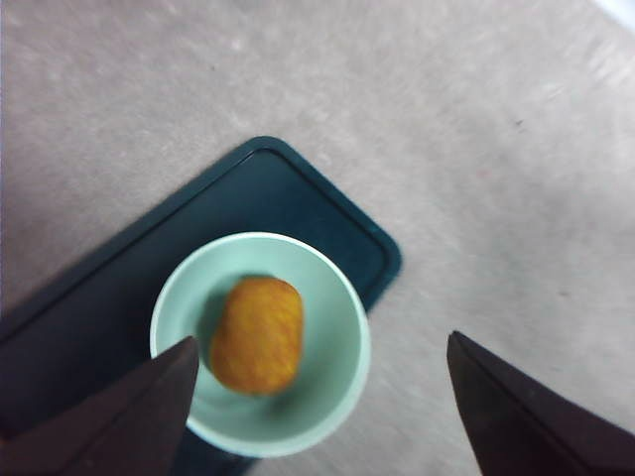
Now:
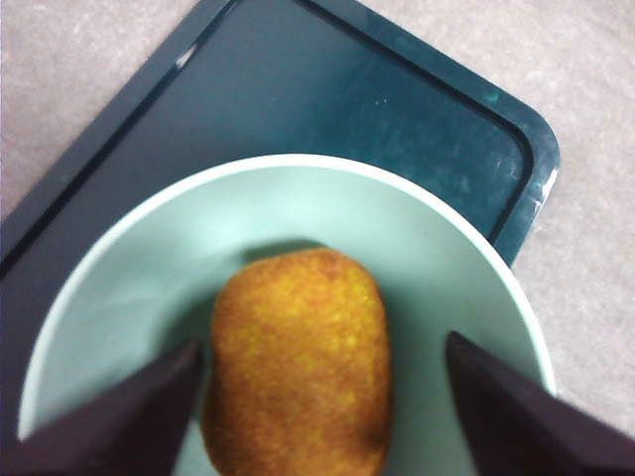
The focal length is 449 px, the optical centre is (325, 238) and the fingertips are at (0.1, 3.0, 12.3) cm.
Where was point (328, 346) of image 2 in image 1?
[277, 316]
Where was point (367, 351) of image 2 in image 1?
[294, 322]
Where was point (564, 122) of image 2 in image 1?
[409, 249]
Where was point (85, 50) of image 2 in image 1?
[167, 159]
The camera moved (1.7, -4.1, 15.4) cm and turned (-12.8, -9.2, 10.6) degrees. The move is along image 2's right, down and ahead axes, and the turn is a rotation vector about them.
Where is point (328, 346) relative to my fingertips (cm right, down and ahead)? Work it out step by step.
Same point in image 1: (277, 316)
Lens distortion: small
Corrected for the turn = (277, 316) rotated by (12.8, 9.2, -10.6) degrees = (355, 216)
Shift in y = 216 - 346 = -130 px
Pixels from centre = 216 - 238 = -22 px
Depth = (focal length * move down - pixels from centre * move ahead) / shift = (449 * (-4.1) - (-22) * 15.4) / (-130) = (-1840.9 - (-338.8)) / (-130) = -1502.1 / (-130) = 11.6 cm
Right of the camera = (x - centre x) * depth / focal length = (328 - 325) * 11.6 / 449 = 0.1 cm
Down from the camera = (y - centre y) * depth / focal length = (346 - 238) * 11.6 / 449 = 2.8 cm
From the fingertips = (right, down, depth) - fingertips = (0.1, 2.8, 11.6) - (0.1, 3.0, 12.3) = (0.0, -0.2, -0.7) cm
Between the fingers? yes
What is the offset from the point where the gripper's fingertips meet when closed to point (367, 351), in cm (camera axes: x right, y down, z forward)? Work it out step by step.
Same point in image 1: (294, 322)
Lens distortion: small
Corrected for the turn = (294, 322) rotated by (12.8, 9.2, -10.6) degrees = (373, 219)
Shift in y = 219 - 351 = -132 px
Pixels from centre = 219 - 238 = -19 px
Depth = (focal length * move down - pixels from centre * move ahead) / shift = (449 * (-4.1) - (-19) * 15.4) / (-132) = (-1840.9 - (-292.6)) / (-132) = -1548.3 / (-132) = 11.7 cm
Right of the camera = (x - centre x) * depth / focal length = (367 - 325) * 11.7 / 449 = 1.1 cm
Down from the camera = (y - centre y) * depth / focal length = (351 - 238) * 11.7 / 449 = 2.9 cm
From the fingertips = (right, down, depth) - fingertips = (1.1, 2.9, 11.7) - (0.1, 3.0, 12.3) = (1.0, -0.1, -0.6) cm
Between the fingers? yes
